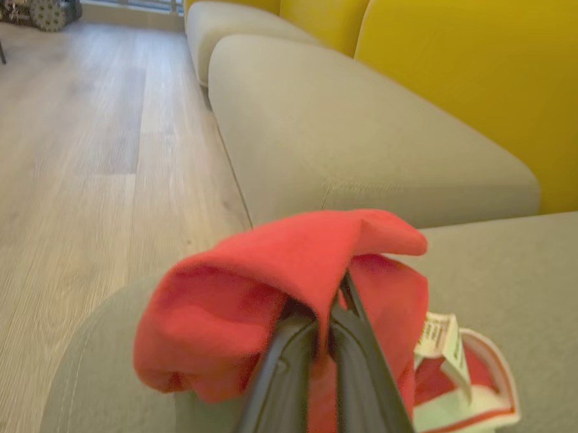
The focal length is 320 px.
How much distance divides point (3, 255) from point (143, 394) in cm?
73.0

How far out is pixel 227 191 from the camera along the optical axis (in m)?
1.04

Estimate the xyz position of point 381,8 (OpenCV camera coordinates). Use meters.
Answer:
(0.348, -0.783, 1.176)

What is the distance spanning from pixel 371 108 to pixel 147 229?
0.63 meters

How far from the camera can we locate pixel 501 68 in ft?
2.37

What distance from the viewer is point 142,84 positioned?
5.640ft

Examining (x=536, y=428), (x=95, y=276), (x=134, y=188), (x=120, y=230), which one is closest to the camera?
(x=536, y=428)

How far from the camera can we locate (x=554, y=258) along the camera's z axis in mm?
360

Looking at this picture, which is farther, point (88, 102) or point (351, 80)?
point (88, 102)

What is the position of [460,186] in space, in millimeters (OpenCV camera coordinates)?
(309, -54, 552)

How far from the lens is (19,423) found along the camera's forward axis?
0.49m

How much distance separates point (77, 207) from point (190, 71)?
143.1 centimetres

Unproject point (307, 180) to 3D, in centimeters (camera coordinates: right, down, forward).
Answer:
(2.9, -5.4, 49.1)

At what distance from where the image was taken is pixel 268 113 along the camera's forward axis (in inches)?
27.04

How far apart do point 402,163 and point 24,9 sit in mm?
2989

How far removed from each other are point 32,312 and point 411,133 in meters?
0.81

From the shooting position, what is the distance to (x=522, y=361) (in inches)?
9.23

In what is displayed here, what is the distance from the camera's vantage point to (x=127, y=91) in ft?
5.28

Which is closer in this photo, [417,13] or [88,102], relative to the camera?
[417,13]

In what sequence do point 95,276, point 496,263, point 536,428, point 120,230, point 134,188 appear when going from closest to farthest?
point 536,428 < point 496,263 < point 95,276 < point 120,230 < point 134,188

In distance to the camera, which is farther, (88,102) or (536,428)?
(88,102)

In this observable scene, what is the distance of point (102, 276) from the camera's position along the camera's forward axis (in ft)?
2.35

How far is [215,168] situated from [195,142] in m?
0.22
